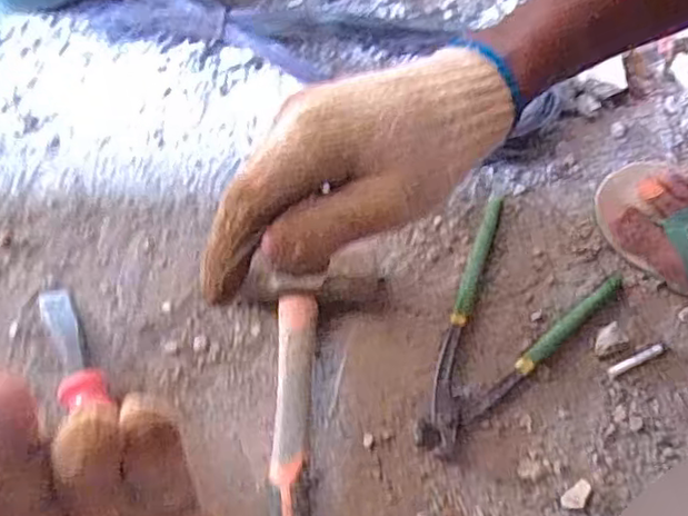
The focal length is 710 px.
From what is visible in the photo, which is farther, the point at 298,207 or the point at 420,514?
the point at 420,514

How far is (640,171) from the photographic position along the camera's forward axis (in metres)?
0.62

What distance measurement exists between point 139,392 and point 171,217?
0.482 ft

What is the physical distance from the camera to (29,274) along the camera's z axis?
1.860 feet

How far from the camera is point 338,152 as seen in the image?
31.6cm

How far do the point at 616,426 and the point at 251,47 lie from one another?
0.45 meters

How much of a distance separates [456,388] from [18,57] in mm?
475

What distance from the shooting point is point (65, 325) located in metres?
0.54

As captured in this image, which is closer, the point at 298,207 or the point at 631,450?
the point at 298,207

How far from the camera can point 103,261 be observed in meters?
0.58

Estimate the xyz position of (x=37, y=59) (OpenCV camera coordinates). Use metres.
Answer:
(-0.270, -0.175, 0.639)

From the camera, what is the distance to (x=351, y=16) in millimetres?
667

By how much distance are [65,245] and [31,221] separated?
0.112 feet

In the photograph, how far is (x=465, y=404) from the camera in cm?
54.5

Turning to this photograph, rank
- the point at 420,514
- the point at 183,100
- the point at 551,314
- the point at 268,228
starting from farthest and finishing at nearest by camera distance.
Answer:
the point at 183,100
the point at 551,314
the point at 420,514
the point at 268,228

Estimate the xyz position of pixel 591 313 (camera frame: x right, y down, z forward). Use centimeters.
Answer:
(20.6, 4.6, 58.2)

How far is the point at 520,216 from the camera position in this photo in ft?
2.05

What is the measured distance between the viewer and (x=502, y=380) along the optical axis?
551 mm

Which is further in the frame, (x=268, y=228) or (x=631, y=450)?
(x=631, y=450)

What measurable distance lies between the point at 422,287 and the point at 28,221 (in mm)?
326

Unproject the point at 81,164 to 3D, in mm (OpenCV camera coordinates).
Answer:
(-222, -80, 611)

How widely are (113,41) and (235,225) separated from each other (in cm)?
41.6

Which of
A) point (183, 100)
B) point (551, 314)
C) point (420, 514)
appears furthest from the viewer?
point (183, 100)
